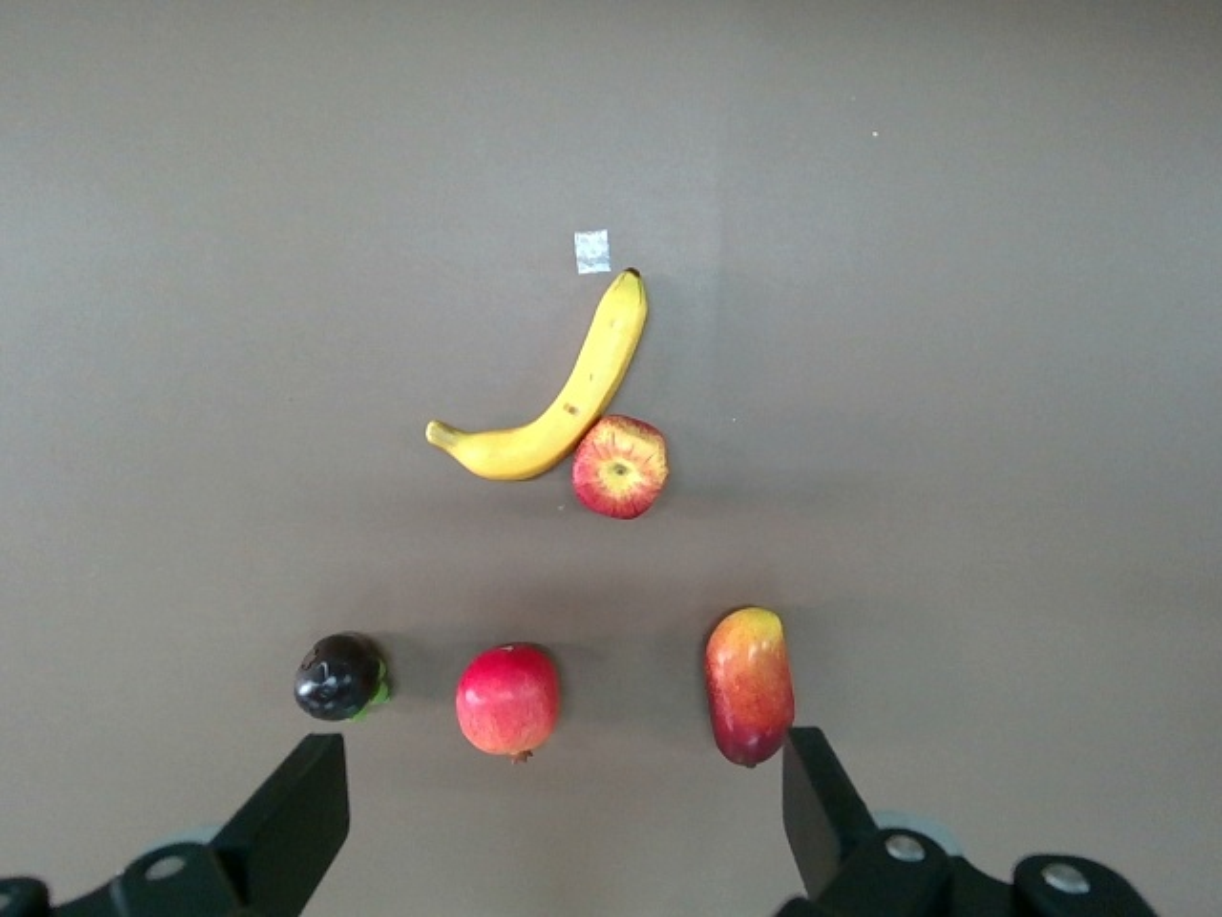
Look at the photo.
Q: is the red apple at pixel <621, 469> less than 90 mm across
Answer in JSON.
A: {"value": true}
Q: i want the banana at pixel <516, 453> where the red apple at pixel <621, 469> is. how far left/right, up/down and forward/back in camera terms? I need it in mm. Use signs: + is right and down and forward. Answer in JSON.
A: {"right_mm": 74, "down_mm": 11, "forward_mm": -28}
